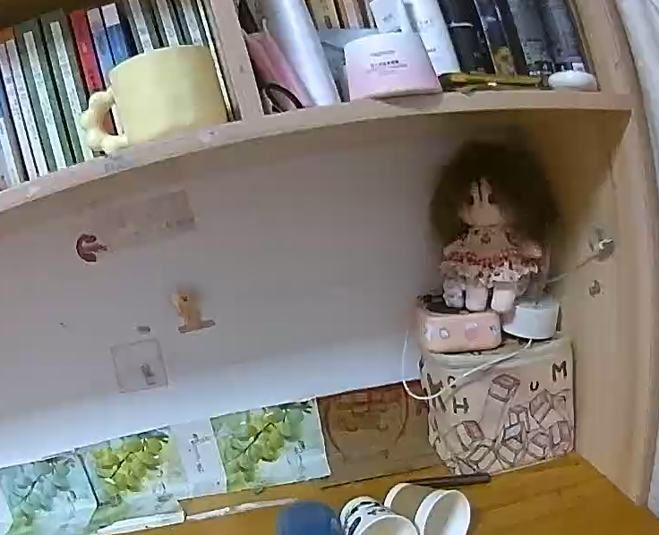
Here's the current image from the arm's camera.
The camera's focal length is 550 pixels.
Would pixel (x=196, y=112) be farther from the viewpoint than pixel (x=649, y=352)?
Answer: No
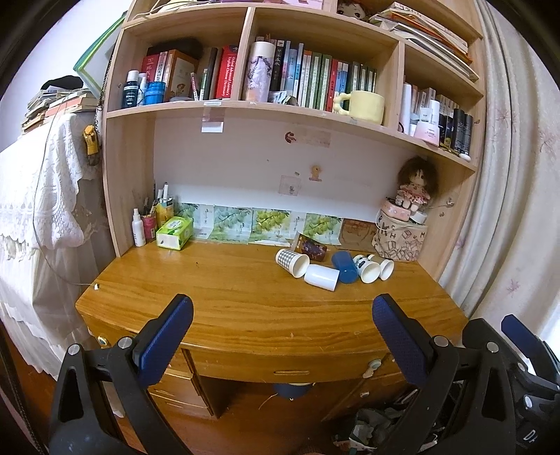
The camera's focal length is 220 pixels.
Would pixel (x=189, y=142) be farther from the viewpoint than pixel (x=313, y=337)?
Answer: Yes
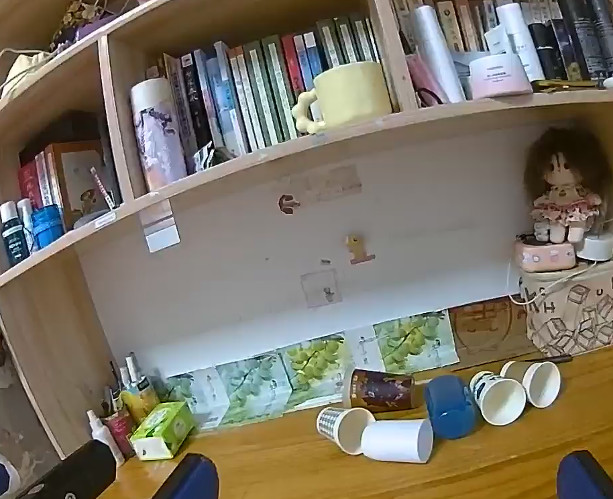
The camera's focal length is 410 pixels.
Would pixel (x=365, y=230) be farther from the viewpoint than pixel (x=406, y=440)?
Answer: Yes
